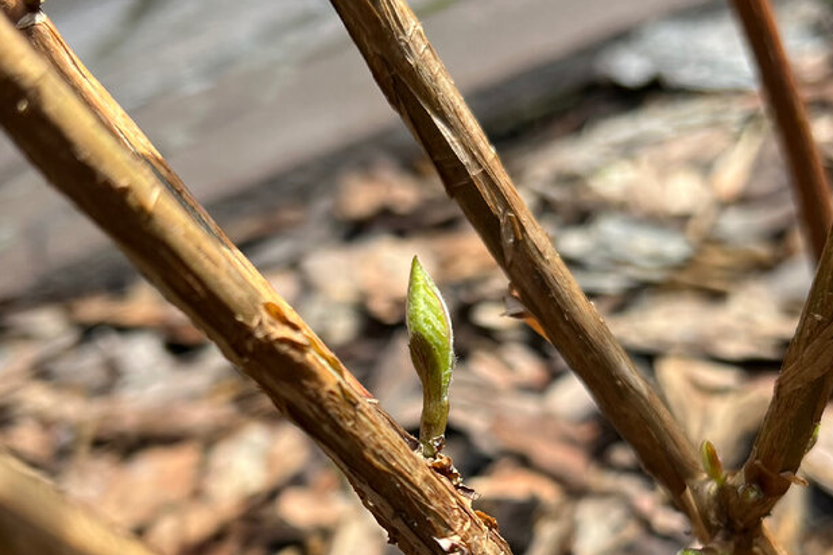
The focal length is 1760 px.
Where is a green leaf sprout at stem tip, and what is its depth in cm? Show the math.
Position in the image: (430, 354)
Edges: (415, 256), (436, 454)
Apparent size = √((436 − 415)² + (454 − 256)²) = 199 px
Physical size ≈ 1.8 cm
Depth = focal length × physical size / apparent size = 1760 × 1.8 / 199 = 15.9 cm
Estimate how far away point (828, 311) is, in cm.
16.9
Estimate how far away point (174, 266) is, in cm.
13.9
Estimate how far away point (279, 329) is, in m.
0.144
